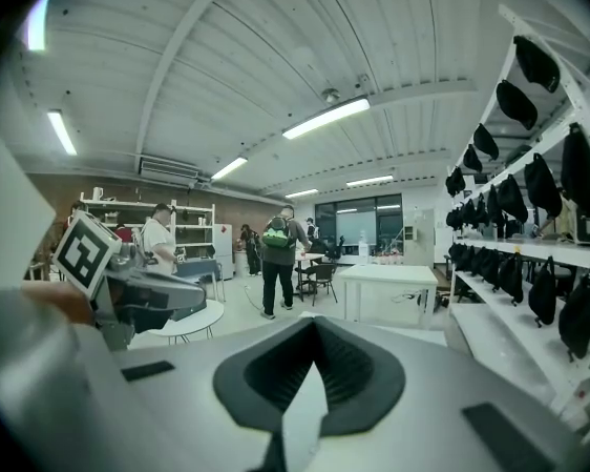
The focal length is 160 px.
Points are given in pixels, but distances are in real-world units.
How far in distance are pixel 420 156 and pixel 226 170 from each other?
13.877 feet

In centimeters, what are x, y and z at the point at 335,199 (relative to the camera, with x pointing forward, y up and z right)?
(548.9, 132.8, 143.3)

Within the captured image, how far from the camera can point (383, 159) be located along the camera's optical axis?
319.9cm

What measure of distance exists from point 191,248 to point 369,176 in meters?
5.203

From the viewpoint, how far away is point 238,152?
3146 millimetres

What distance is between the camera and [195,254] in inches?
152.18

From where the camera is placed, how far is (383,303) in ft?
7.292

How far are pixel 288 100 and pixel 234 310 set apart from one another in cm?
317.2

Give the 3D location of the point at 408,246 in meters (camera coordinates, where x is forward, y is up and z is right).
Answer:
(4.066, -0.307, 3.412)

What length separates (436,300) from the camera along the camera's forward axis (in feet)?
5.786

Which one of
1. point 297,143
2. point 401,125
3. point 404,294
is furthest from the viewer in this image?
point 297,143

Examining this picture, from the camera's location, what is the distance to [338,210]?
5515 mm

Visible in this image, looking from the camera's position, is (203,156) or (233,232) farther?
(233,232)

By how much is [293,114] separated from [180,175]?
2879 millimetres

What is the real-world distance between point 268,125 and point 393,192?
13.917ft

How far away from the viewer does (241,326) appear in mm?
1904

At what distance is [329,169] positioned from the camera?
4.086 m

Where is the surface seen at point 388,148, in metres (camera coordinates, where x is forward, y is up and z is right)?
(2.741, 1.851, 1.917)

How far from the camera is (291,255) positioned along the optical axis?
217.8 centimetres

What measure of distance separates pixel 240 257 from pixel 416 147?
5304 mm

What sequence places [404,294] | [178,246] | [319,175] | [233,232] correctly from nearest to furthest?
[404,294], [178,246], [319,175], [233,232]

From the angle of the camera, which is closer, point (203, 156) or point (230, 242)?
point (203, 156)

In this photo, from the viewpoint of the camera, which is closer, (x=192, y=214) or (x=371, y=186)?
(x=192, y=214)
